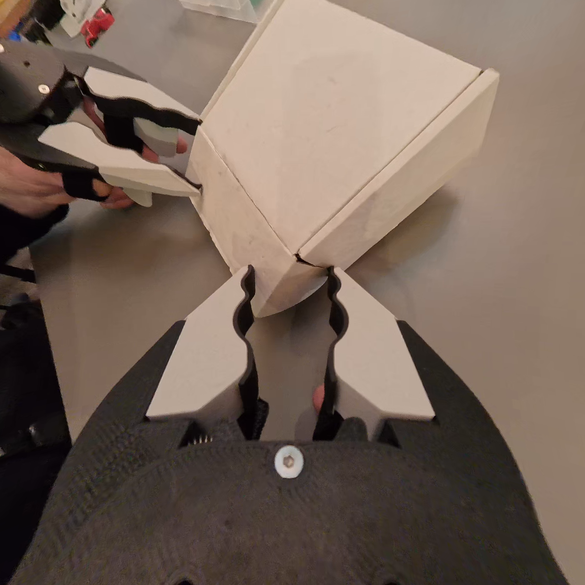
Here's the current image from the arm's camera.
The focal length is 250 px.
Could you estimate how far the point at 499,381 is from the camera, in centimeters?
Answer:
Around 12.4 centimeters.
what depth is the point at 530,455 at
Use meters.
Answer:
Around 0.113 meters.
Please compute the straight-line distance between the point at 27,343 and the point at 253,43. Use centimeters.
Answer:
35.6 centimeters
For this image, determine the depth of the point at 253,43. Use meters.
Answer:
0.163 meters or so.
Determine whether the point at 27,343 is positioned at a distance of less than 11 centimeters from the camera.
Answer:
no
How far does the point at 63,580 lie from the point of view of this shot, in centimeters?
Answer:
About 3.6 centimeters from the camera.
